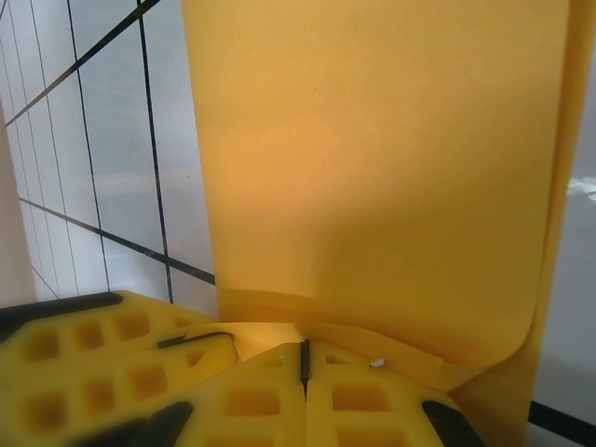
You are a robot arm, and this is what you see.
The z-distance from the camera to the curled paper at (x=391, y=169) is 71 millimetres.
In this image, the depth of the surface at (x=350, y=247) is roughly 82 millimetres.
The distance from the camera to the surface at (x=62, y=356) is 100 millimetres.
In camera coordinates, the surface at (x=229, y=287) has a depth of 124 millimetres.
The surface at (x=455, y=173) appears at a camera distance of 62 millimetres.
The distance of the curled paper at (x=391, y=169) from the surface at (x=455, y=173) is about 13 millimetres.
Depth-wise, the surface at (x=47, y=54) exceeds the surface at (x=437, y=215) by 198 millimetres.
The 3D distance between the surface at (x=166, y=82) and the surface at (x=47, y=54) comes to 199 millimetres.
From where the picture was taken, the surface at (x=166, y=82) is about 135 millimetres away.
